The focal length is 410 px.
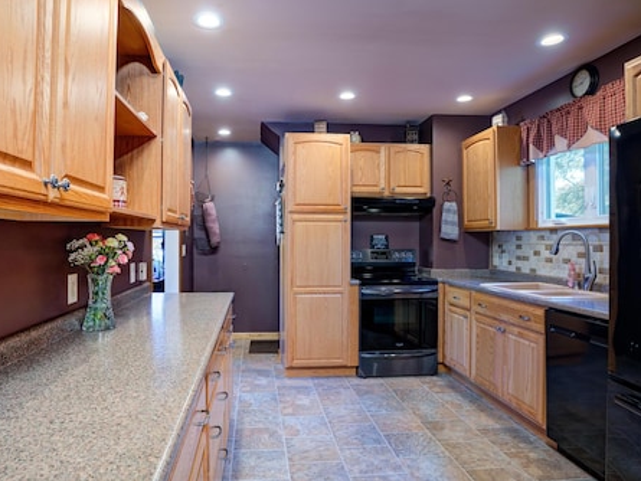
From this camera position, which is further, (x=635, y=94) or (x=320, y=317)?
(x=320, y=317)

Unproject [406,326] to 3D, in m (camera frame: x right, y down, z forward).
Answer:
(0.77, 0.79, 3.91)

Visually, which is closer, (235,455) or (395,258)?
(235,455)

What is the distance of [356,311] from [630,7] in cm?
277

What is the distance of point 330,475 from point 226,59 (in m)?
2.68

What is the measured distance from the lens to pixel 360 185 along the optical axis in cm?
410

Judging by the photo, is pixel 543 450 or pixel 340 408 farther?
pixel 340 408

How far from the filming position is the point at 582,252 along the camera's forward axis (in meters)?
3.15

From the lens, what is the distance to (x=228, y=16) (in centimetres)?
227

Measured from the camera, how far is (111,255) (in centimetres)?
157

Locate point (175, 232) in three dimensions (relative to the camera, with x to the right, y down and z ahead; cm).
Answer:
(-166, -9, 453)

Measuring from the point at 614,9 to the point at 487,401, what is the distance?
2682mm

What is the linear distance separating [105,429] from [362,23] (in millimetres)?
2414

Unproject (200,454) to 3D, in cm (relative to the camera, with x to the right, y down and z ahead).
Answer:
(-37, 65, 122)

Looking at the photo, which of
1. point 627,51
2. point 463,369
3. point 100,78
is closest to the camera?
point 100,78

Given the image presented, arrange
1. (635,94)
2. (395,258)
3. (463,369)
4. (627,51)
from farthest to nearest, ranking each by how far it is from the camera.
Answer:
(395,258) > (463,369) > (627,51) > (635,94)

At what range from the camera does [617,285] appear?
1.88 m

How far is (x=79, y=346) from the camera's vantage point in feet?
4.45

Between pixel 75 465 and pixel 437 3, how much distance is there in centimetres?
250

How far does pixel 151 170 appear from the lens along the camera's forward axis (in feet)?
6.18

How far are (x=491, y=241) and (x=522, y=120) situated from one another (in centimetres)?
116

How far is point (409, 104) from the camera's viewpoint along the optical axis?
12.7 ft

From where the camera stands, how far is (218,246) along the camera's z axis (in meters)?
5.08
